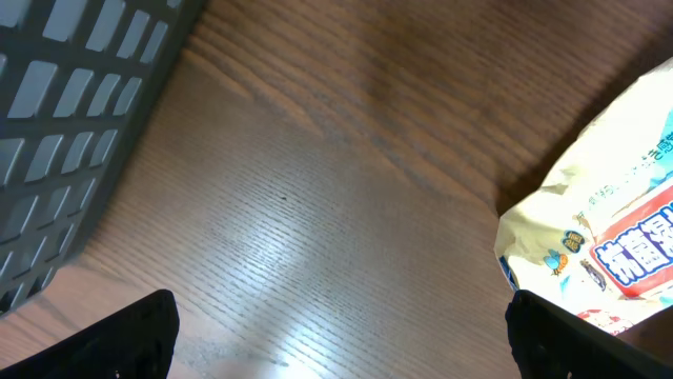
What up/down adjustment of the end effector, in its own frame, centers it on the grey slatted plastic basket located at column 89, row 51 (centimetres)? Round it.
6 centimetres up

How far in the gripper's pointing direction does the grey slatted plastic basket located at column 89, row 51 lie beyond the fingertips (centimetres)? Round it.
9 centimetres

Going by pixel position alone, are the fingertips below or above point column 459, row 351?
above

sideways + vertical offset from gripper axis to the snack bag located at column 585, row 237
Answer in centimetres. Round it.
16 centimetres right; 5 centimetres down

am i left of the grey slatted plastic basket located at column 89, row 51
no

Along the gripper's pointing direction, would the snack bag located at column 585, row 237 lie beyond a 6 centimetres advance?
yes

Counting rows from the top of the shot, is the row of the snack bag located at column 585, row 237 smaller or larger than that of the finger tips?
smaller

